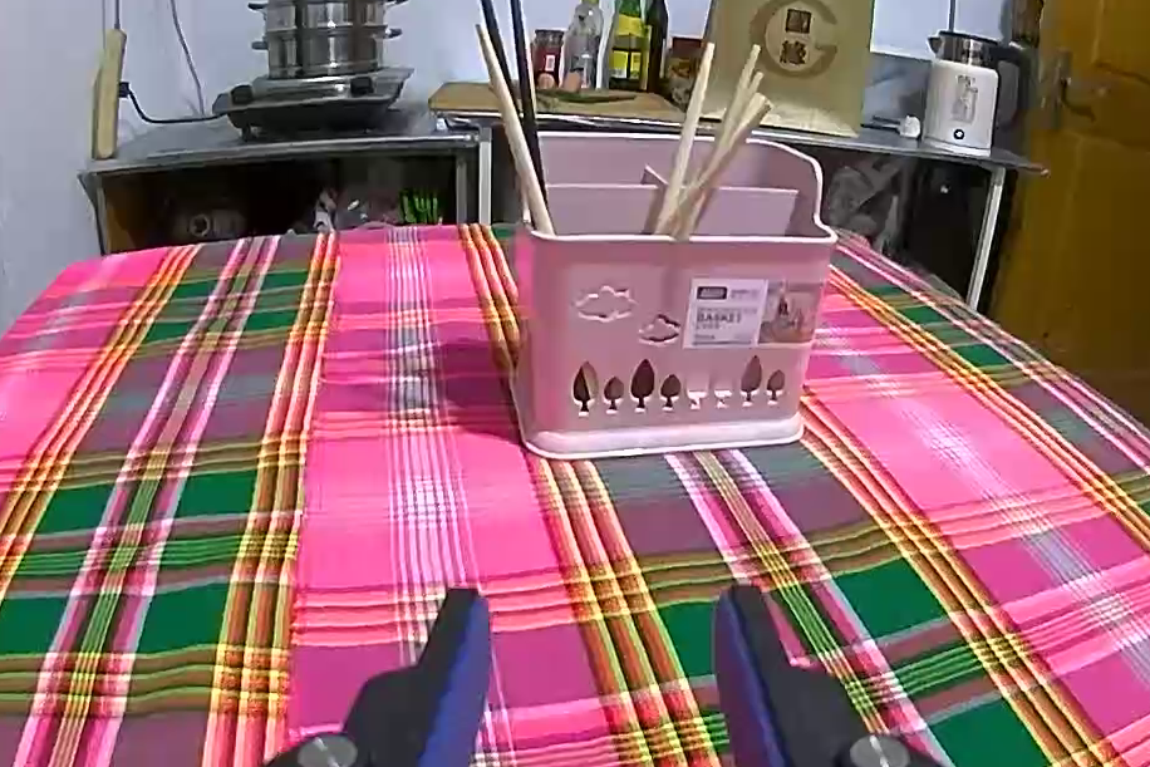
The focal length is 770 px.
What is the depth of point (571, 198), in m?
0.357
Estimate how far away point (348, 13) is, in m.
1.239
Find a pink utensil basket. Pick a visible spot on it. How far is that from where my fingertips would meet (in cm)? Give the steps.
Where the fingertips would meet: pixel (597, 610), depth ~ 13.1 cm
Pink utensil basket: pixel (654, 343), depth ~ 35.5 cm
Forward = object depth - fingertip depth = 35.5 - 13.1 = 22.4 cm
Right of the fingertips ~ 2.6 cm
Down from the fingertips ~ -6.5 cm
Distance = sqrt(forward**2 + right**2 + down**2) = sqrt(22.4**2 + 2.6**2 + (-6.5)**2) = 23.5 cm
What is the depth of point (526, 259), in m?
0.345
